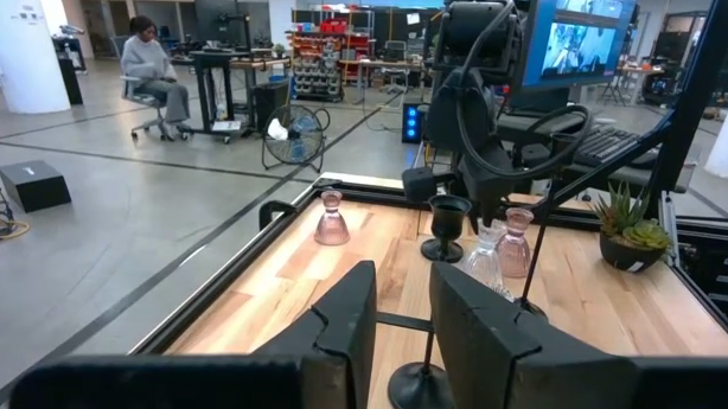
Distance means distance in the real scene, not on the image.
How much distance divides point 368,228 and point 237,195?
7.244 ft

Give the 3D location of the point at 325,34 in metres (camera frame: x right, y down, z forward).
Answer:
(-0.439, -1.936, 4.391)

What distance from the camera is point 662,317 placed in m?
0.463

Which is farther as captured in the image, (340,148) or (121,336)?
(340,148)

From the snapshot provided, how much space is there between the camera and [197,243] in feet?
7.089

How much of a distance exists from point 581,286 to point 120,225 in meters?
2.556

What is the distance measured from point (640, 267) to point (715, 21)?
375mm

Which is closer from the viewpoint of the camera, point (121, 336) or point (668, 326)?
point (668, 326)

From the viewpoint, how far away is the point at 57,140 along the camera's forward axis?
12.442 ft

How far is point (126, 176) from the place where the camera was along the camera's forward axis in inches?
118.57

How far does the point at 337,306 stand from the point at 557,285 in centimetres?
53.4

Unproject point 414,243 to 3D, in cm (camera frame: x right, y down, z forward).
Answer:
(8.3, 6.4, 62.7)

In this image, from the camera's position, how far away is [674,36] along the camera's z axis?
6.722 feet

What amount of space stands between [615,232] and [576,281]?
0.092m

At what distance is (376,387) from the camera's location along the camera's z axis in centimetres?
39.0

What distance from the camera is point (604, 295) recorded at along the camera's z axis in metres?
0.501

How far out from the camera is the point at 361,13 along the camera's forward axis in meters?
4.321

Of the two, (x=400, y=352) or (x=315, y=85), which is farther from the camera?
(x=315, y=85)

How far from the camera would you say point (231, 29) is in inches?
144.57

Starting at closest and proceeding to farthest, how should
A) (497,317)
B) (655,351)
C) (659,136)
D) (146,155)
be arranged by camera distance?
1. (497,317)
2. (655,351)
3. (659,136)
4. (146,155)

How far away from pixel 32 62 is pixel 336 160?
3604mm

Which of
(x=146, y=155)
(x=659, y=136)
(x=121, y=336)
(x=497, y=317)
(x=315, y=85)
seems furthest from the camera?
(x=315, y=85)

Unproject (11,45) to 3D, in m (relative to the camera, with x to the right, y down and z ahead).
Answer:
(-3.618, -1.630, 3.980)
